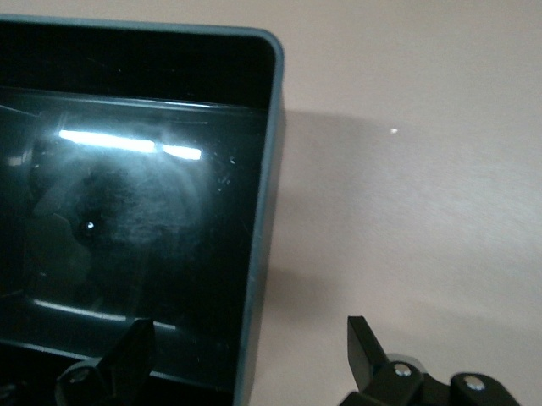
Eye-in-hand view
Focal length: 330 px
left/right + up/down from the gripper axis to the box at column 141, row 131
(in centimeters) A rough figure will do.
Move the gripper 9 centimeters to the left and 11 centimeters up.
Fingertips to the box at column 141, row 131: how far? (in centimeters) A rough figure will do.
18 centimeters, roughly.
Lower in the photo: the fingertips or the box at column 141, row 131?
The fingertips are lower in the photo.
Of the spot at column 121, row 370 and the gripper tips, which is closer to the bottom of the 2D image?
The spot at column 121, row 370 is closer to the bottom edge than the gripper tips.
